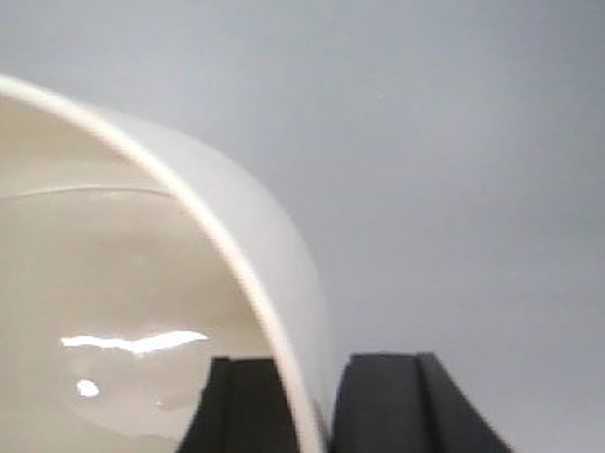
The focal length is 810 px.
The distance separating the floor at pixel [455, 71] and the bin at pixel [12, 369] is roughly 142 cm.
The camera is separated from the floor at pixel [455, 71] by 152 cm.
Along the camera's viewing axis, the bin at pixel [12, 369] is 18 cm out.
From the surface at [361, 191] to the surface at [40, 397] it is 118 cm.
